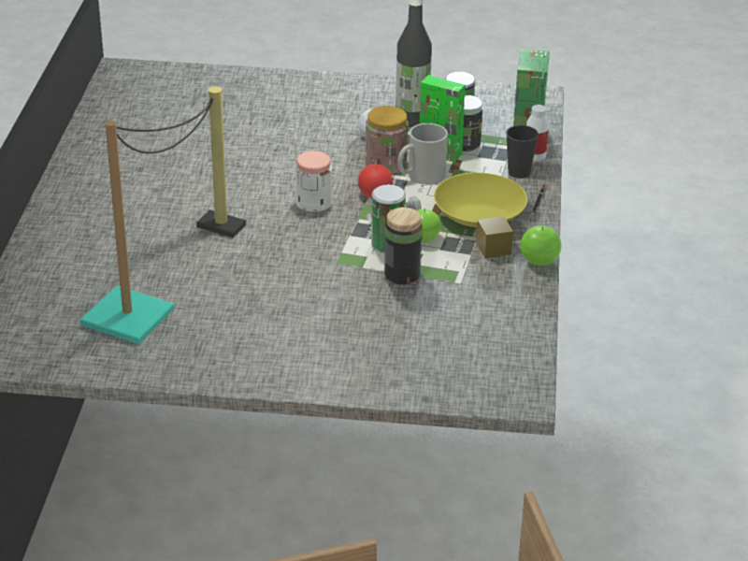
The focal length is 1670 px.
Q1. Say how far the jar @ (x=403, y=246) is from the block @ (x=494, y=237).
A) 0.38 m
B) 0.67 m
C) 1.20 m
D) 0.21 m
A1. D)

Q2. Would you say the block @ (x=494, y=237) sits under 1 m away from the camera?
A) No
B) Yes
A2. A)

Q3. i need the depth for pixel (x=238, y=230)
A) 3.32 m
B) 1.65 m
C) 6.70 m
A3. A)

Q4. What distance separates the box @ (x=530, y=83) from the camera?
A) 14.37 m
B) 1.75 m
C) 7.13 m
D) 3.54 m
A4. D)

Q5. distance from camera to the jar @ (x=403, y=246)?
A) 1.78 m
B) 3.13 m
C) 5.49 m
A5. B)

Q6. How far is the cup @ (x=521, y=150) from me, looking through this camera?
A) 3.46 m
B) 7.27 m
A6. A)

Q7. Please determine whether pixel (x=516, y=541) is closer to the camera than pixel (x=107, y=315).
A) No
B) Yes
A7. A)

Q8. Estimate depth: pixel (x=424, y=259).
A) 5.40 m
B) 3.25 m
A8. B)

